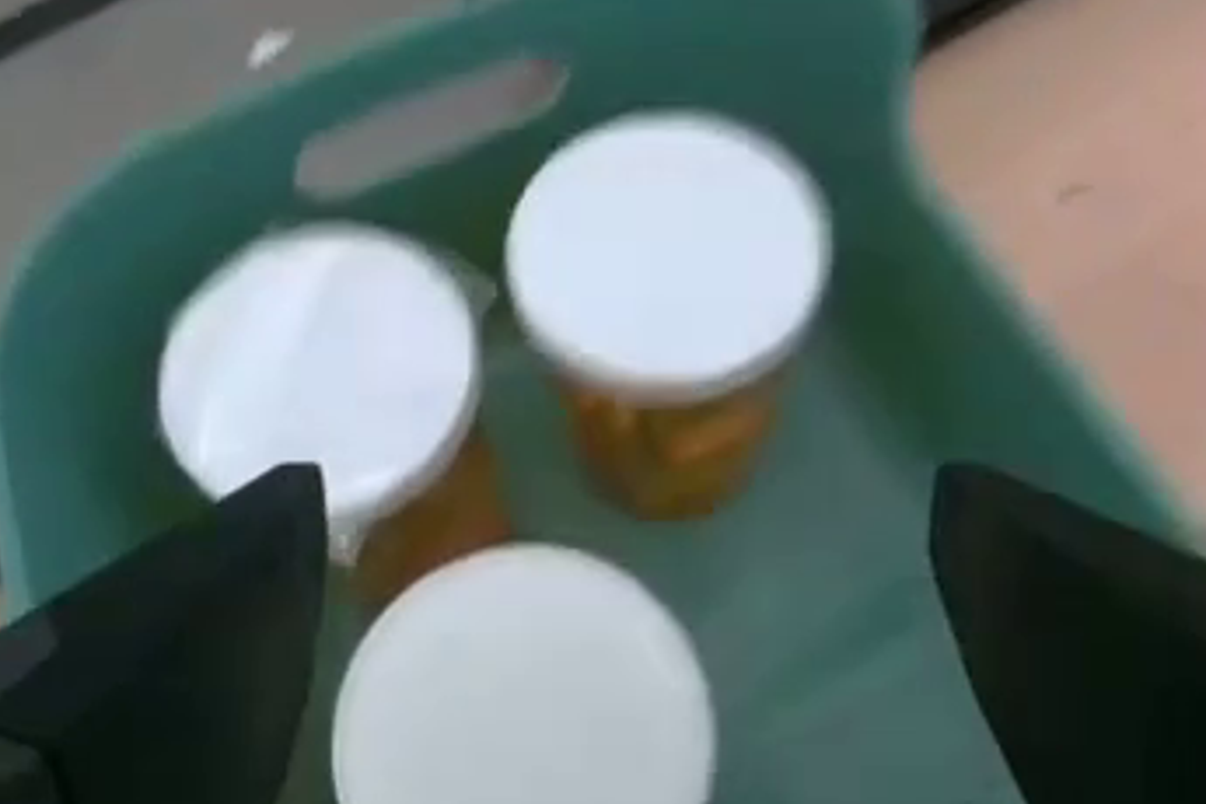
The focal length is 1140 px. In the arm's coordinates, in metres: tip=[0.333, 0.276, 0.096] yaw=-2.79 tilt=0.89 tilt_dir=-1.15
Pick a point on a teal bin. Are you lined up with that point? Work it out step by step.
Teal bin: at (746, 19)
Where the gripper would land, going straight down: (639, 608)
Error right in the picture ≈ 0.022 m
Error up in the picture ≈ 0.094 m
Picture right, in the arm's axes = (cos(yaw), sin(yaw)) = (cos(-2.79), sin(-2.79)) = (-0.939, -0.344)
Picture up, in the arm's axes = (-sin(yaw), cos(yaw)) = (0.344, -0.939)
Move = error right × picture right + error up × picture up = 0.022 × (-0.939, -0.344) + 0.094 × (0.344, -0.939) = (0.012, -0.096) m
Goal = tip + move = (0.333, 0.276) + (0.012, -0.096) = (0.345, 0.180) m
Length of the move = √(0.012² + (-0.096)²) = 0.097 m
Lined up (within 0.02 m)? 0.097 ≥ 0.02, so no
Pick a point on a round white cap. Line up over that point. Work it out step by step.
Round white cap: at (319, 365)
Where the gripper would land, going straight down: (639, 608)
Error right in the picture ≈ -0.042 m
Error up in the picture ≈ 0.034 m
Picture right, in the arm's axes = (cos(yaw), sin(yaw)) = (cos(-2.79), sin(-2.79)) = (-0.939, -0.344)
Picture up, in the arm's axes = (-sin(yaw), cos(yaw)) = (0.344, -0.939)
Move = error right × picture right + error up × picture up = -0.042 × (-0.939, -0.344) + 0.034 × (0.344, -0.939) = (0.051, -0.017) m
Goal = tip + move = (0.333, 0.276) + (0.051, -0.017) = (0.384, 0.259) m
Length of the move = √(0.051² + (-0.017)²) = 0.054 m
Lined up before moving (within 0.02 m)? 0.054 ≥ 0.02, so no
